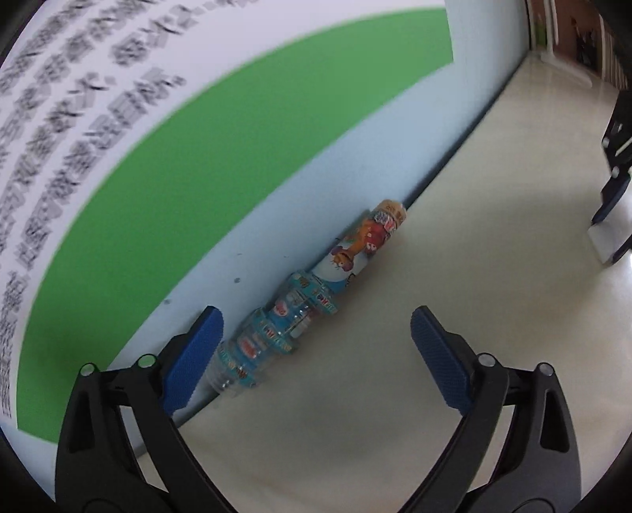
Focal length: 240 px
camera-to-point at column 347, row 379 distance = 0.15 meters
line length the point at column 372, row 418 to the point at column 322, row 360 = 0.05 meters
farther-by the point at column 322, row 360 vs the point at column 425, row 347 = 0.07 meters
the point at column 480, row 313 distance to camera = 0.14 meters
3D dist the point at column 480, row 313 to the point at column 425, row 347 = 0.08 meters
